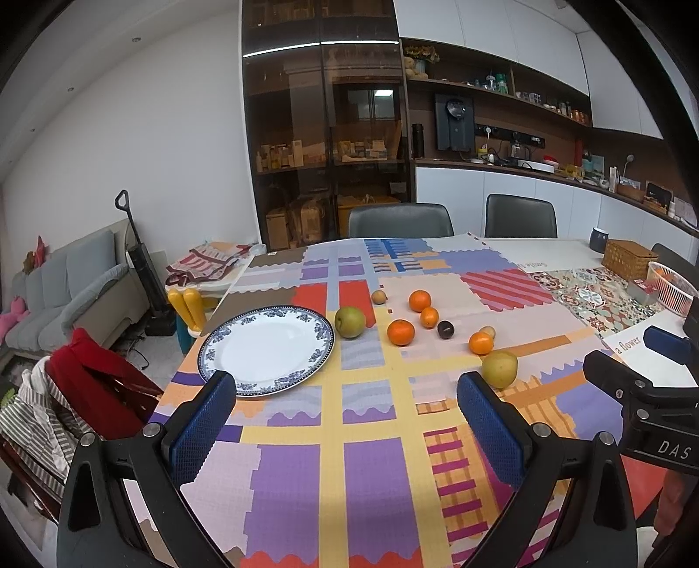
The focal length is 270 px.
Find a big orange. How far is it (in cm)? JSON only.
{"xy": [401, 332], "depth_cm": 37.5}
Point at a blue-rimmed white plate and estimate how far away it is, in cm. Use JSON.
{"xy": [273, 348], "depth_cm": 39.5}
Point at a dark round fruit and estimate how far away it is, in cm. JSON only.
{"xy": [445, 328], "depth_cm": 38.2}
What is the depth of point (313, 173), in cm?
132.0
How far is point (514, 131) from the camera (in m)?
1.357
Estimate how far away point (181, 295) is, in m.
1.166
